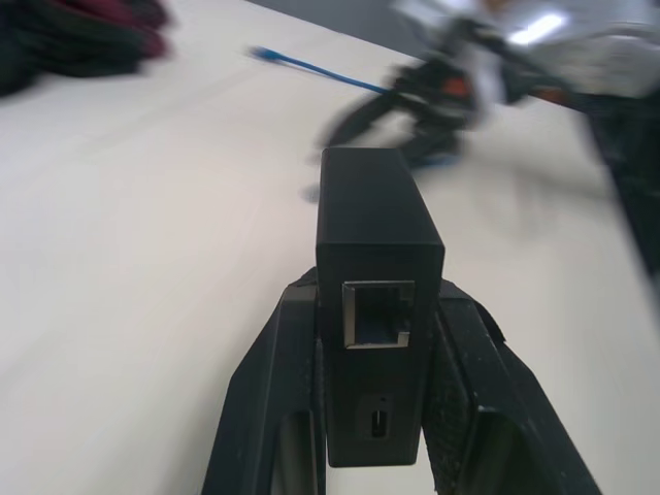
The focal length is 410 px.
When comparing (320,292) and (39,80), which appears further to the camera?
(39,80)

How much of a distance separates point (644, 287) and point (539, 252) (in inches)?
3.04

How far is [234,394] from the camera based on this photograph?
0.199 ft

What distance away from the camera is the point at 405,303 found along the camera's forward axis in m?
0.07

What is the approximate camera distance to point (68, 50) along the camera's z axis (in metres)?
0.34

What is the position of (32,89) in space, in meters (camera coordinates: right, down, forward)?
(-0.228, -0.123, 0.307)

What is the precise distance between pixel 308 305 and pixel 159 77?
36.9 cm

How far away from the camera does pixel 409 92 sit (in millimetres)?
286

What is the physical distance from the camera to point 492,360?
0.207ft

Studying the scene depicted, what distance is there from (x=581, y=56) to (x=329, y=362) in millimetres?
301

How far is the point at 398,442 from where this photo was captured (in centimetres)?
8.0

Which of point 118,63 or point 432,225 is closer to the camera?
point 432,225

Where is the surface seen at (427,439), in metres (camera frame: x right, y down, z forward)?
(0.019, 0.037, 0.078)

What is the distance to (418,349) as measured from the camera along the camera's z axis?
0.234 feet

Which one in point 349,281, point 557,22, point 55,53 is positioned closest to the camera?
point 349,281

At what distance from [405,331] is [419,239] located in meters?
0.02

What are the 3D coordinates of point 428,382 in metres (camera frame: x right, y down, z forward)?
(0.018, 0.025, 0.076)

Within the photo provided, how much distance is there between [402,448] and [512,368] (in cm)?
3.2

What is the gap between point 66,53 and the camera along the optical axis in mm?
336

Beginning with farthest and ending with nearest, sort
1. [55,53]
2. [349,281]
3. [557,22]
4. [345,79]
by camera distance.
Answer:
[345,79], [55,53], [557,22], [349,281]

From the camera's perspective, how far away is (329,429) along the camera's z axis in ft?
0.26

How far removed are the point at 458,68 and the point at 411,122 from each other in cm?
4.7
